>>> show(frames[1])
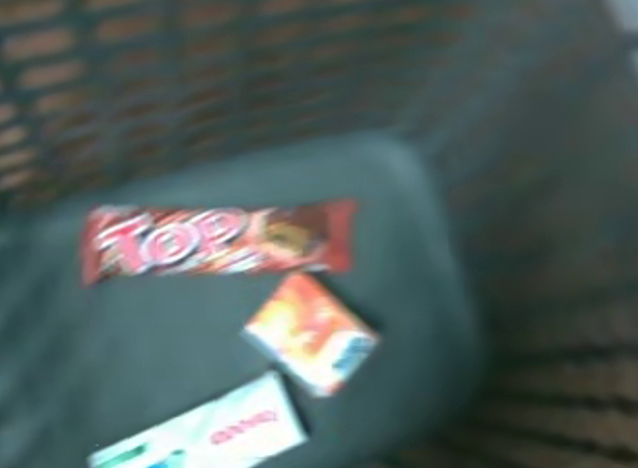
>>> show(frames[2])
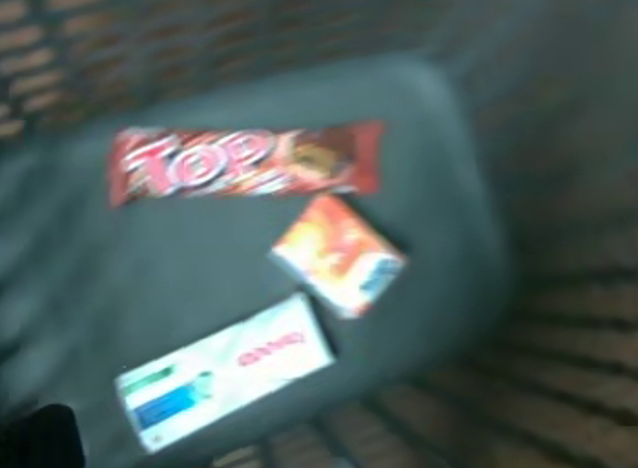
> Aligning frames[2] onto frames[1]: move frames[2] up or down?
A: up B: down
B
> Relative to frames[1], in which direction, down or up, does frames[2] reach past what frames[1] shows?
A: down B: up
A
